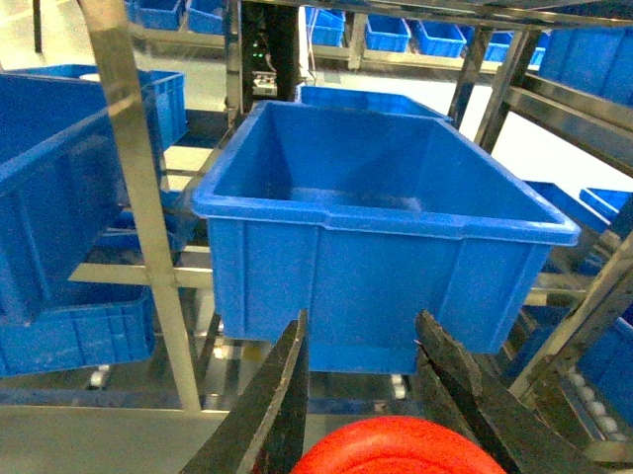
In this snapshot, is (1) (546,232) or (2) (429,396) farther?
(1) (546,232)

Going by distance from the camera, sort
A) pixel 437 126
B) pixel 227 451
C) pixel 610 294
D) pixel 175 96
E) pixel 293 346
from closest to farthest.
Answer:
1. pixel 227 451
2. pixel 293 346
3. pixel 610 294
4. pixel 437 126
5. pixel 175 96

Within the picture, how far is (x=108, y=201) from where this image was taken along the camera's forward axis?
594 millimetres

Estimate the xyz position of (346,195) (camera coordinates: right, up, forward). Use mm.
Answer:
(43, 102, 819)

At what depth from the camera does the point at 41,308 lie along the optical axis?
44.6 centimetres

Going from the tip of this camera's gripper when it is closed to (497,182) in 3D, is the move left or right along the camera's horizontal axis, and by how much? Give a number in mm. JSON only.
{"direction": "right", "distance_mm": 209}

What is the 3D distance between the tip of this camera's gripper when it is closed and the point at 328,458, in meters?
0.038

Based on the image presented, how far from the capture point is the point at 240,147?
48.4 centimetres

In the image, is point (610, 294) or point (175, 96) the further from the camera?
point (175, 96)

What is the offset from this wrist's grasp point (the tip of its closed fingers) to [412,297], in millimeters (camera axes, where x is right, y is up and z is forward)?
(80, -31, 308)

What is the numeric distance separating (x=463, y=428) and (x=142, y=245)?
1.706 feet

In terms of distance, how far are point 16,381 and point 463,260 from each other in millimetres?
1054

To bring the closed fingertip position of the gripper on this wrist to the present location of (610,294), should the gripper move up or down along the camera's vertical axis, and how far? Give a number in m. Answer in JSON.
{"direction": "down", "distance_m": 0.059}

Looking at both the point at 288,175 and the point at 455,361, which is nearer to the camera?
the point at 455,361

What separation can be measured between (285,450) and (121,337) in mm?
891

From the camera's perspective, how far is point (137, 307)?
82.1 cm

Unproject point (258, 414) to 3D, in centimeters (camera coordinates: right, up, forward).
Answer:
(-1.1, -2.9, 6.8)

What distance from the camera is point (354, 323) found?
425mm

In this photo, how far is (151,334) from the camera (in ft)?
2.962

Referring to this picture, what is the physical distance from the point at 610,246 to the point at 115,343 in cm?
93.6

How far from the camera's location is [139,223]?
49.8 cm

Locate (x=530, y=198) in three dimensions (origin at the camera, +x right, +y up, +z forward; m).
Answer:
(0.220, 0.049, 0.428)

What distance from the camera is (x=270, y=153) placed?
782 millimetres

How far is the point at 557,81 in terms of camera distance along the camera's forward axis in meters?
1.074

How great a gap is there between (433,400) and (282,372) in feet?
0.115

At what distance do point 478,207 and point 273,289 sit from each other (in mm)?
323

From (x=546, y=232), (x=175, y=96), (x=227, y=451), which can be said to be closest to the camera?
(x=227, y=451)
